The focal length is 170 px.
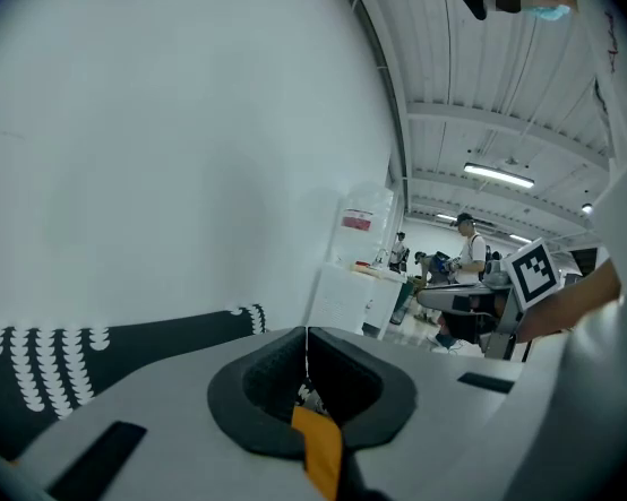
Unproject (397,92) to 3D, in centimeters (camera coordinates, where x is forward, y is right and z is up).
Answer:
(134.1, 94.8, 172.0)

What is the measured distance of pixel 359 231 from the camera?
91.7cm

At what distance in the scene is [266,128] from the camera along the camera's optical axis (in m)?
0.48

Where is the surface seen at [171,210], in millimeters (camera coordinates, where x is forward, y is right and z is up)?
(331, -341, 92)

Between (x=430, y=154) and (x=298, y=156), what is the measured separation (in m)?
3.16

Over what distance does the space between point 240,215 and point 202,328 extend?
365 millimetres

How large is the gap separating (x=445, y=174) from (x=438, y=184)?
0.941 feet

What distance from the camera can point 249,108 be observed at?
40.8 cm

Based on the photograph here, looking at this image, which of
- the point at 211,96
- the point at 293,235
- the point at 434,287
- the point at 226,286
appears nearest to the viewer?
the point at 434,287

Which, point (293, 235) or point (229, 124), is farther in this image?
point (293, 235)

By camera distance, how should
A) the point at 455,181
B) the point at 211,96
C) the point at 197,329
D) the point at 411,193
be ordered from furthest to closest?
the point at 411,193 → the point at 455,181 → the point at 197,329 → the point at 211,96

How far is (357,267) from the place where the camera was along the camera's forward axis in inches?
36.08

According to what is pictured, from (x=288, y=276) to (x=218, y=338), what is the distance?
0.41 metres

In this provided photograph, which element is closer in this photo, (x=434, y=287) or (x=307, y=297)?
(x=434, y=287)

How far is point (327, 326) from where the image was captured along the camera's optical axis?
3.098ft

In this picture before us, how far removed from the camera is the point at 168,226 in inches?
13.13

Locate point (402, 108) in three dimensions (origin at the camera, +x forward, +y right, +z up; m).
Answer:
(1.545, 1.086, 1.690)

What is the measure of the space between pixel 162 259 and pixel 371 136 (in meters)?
1.69

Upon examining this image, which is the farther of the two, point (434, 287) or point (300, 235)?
point (300, 235)

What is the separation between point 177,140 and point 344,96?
1001 millimetres

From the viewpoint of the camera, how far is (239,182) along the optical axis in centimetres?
47.0

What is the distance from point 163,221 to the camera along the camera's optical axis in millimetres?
321

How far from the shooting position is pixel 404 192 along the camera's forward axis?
4064mm
